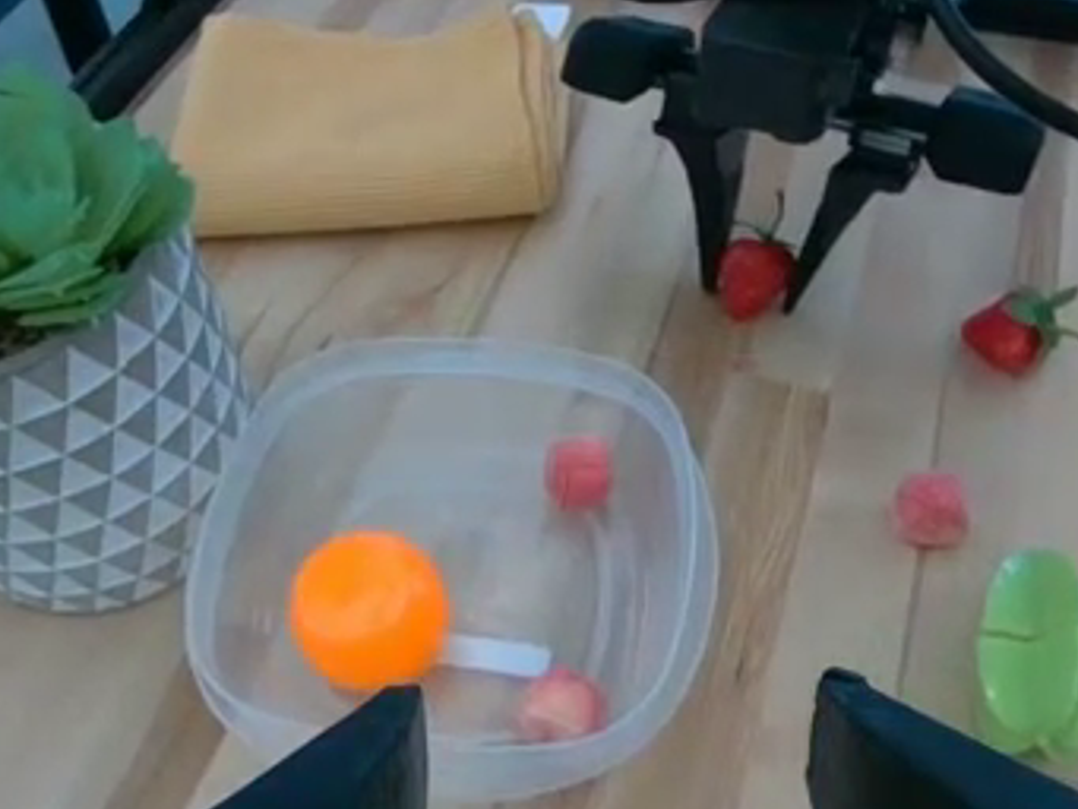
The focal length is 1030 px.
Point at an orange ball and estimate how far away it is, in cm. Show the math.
Pixel: (365, 605)
Endpoints: (289, 613), (447, 613)
Apparent span = 447 - 289 = 158 px
Physical span ≈ 5.2 cm
Depth = focal length × physical span / apparent span = 1030 × 5.2 / 158 = 33.9 cm
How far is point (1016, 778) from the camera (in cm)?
7.9
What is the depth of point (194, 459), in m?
0.357
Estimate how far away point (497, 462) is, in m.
0.420
